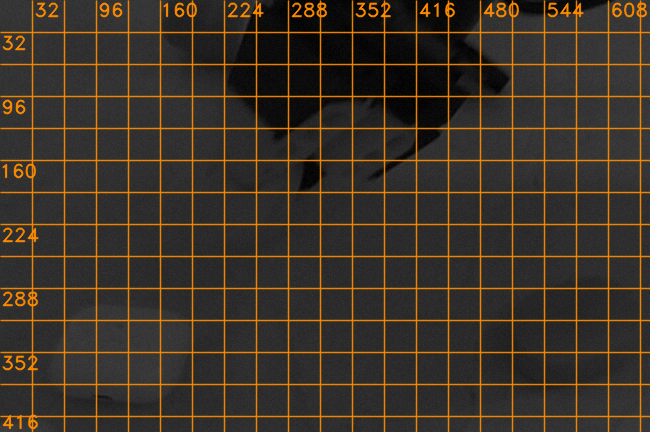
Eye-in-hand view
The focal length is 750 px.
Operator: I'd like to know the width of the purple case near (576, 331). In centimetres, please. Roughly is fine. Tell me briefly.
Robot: About 6cm.
